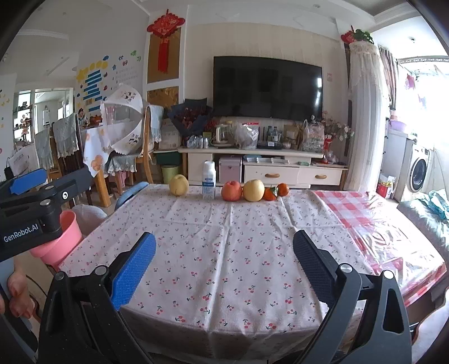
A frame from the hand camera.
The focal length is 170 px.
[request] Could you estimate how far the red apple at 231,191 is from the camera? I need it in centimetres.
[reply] about 60.6 centimetres
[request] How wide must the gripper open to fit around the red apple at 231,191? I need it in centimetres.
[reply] about 7.3 centimetres
